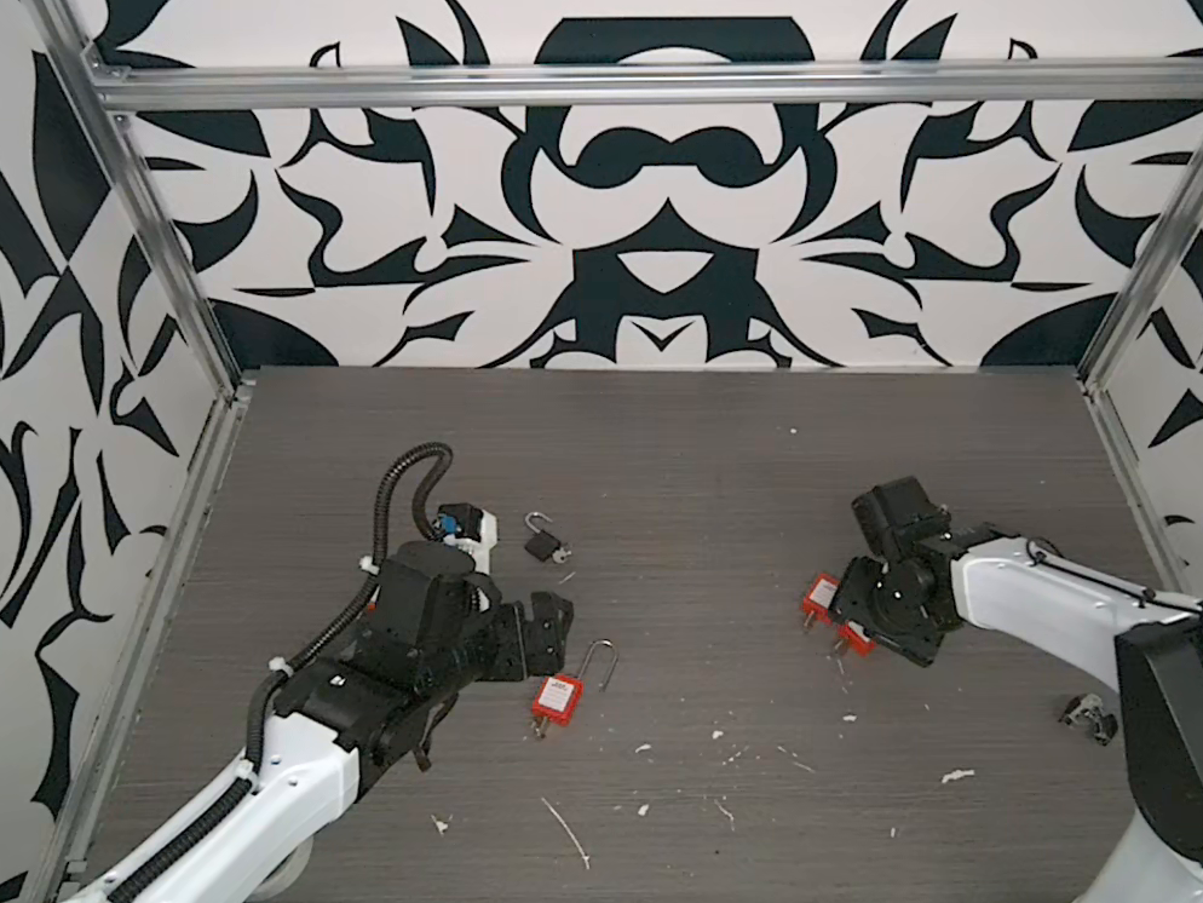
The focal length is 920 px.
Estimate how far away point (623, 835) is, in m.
0.860
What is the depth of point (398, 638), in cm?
62.7
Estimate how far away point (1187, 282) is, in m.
1.107
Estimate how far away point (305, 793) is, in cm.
53.1
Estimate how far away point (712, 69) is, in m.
0.960
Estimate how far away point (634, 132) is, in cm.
103.7
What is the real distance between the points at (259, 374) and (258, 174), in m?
0.304
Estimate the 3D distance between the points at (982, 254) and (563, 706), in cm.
75.9
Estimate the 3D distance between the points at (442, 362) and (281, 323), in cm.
21.8
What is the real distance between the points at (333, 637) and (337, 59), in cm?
63.7
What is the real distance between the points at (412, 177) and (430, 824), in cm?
70.6
